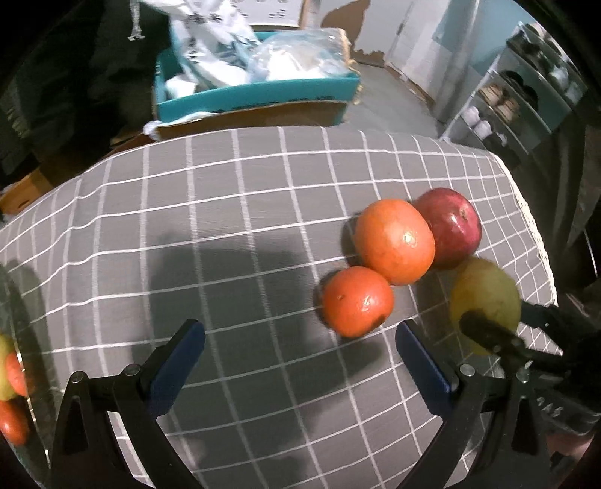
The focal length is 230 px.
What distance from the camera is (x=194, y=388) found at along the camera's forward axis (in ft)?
0.388

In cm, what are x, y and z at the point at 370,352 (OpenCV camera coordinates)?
(5.4, 7.4, 15.7)

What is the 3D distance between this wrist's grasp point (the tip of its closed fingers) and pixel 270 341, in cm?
3.4

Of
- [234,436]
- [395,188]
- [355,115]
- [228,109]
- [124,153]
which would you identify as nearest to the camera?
[234,436]

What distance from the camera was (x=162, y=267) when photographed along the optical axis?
0.462 ft

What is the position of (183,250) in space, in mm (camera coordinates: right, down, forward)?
(-82, -2, 150)

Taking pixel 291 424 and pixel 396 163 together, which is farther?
pixel 396 163

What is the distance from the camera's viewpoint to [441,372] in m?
0.063

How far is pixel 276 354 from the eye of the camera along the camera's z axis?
14.3cm

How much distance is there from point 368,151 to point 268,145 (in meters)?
0.098

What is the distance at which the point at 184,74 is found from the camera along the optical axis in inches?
11.29

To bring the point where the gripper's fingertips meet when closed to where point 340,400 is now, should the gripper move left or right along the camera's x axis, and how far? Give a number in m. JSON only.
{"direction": "right", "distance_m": 0.030}

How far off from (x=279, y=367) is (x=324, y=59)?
0.462m

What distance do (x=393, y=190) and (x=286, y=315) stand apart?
0.157 m

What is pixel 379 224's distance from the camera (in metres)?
0.141

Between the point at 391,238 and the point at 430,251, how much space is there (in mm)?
33

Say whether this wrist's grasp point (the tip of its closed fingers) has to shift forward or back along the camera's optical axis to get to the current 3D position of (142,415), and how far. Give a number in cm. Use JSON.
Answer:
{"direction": "back", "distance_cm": 8.9}

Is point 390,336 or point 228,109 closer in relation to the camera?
point 390,336

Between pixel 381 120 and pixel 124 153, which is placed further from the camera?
pixel 381 120

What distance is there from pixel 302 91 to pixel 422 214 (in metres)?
0.291

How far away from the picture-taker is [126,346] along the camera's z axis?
0.362ft

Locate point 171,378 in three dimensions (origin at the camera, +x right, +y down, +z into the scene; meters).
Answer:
(-0.048, 0.047, 0.068)

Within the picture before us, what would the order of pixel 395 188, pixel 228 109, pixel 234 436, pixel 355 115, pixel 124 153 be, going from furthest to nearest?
1. pixel 355 115
2. pixel 228 109
3. pixel 395 188
4. pixel 124 153
5. pixel 234 436

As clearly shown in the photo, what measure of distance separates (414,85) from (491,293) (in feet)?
5.645

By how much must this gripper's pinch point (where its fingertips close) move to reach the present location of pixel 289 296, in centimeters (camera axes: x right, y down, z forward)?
(-0.6, -0.4, 3.0)

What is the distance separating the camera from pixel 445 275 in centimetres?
19.7

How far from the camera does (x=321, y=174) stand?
194 mm
